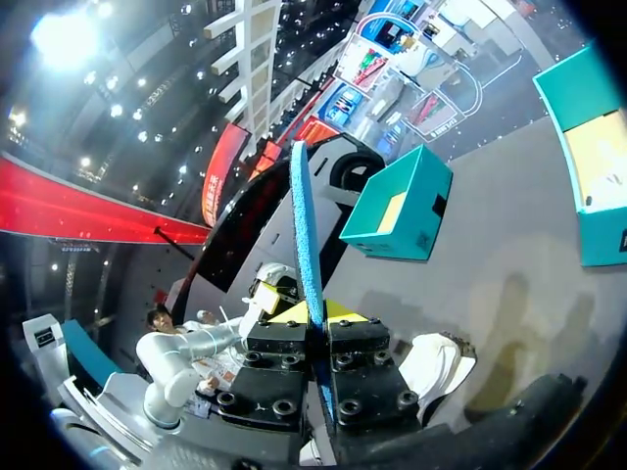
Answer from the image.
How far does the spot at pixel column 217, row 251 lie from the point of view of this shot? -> 252.0 cm.
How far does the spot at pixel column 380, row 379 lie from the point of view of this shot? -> 6.0 cm.
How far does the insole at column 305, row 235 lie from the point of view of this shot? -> 9.9 cm.
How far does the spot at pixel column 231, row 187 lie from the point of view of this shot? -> 639.9 cm.
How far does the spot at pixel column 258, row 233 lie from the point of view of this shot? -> 263.5 cm.
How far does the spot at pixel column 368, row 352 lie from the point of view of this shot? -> 7.6 cm.
